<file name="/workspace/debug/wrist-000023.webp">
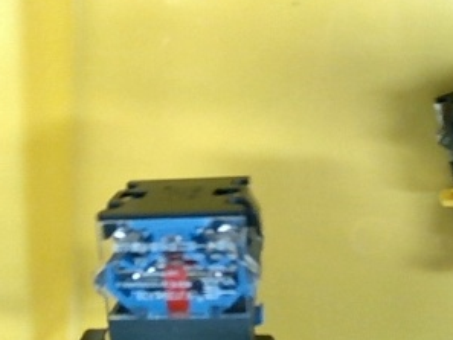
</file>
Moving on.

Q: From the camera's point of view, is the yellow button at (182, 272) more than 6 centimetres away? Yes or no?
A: yes
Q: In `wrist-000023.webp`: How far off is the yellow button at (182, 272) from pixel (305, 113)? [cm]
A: Straight line: 9.6 centimetres.
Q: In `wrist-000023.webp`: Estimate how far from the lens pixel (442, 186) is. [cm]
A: Its depth is about 22.1 centimetres.
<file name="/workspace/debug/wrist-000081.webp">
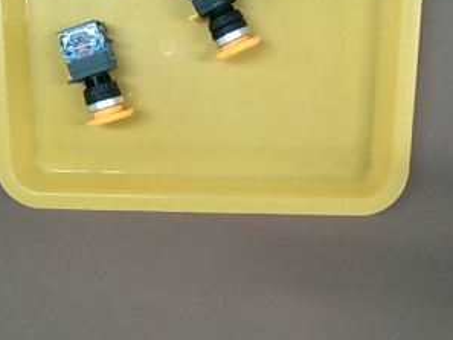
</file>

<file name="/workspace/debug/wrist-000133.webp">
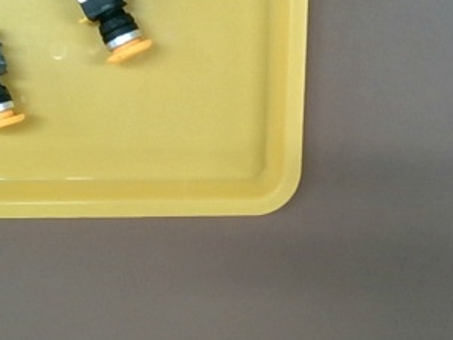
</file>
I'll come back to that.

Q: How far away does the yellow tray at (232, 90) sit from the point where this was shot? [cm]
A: I'd estimate 48.8 centimetres.
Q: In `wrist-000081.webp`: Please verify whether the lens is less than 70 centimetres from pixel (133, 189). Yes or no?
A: yes
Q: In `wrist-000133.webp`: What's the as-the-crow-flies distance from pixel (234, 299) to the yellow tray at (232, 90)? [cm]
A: Just about 18.5 centimetres.
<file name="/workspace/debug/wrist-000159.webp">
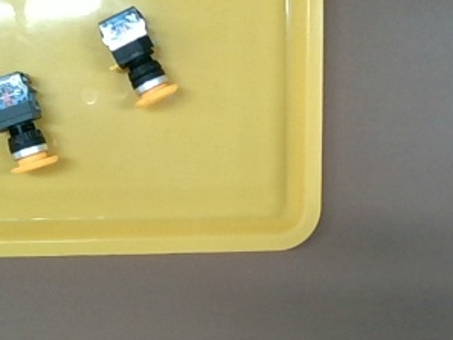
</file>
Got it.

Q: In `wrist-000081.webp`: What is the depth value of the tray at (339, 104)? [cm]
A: 48.4 centimetres.
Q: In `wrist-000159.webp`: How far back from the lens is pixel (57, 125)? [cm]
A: Somewhere near 50.1 centimetres.
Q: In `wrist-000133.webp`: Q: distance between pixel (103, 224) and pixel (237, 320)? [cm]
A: Approximately 14.8 centimetres.
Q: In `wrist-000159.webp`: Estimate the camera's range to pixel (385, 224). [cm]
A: About 53.5 centimetres from the camera.
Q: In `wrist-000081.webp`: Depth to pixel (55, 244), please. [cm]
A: Depth: 51.9 centimetres.
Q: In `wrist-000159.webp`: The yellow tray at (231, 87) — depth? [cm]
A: Approximately 50.9 centimetres.
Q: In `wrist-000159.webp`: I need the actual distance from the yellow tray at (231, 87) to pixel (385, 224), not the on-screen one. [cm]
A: Just about 18.6 centimetres.
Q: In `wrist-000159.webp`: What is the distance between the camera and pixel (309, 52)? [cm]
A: I'd estimate 49.0 centimetres.
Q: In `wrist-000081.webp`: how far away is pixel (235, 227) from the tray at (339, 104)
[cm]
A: They're about 13.6 centimetres apart.
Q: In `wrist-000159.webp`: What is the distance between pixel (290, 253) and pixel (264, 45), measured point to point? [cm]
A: My estimate is 18.6 centimetres.
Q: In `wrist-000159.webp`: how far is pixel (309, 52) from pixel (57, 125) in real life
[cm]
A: Around 22.2 centimetres.
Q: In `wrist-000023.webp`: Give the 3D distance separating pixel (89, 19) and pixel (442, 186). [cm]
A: Around 14.1 centimetres, point to point.
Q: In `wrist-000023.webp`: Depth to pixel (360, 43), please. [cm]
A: It's roughly 20.1 centimetres from the lens.
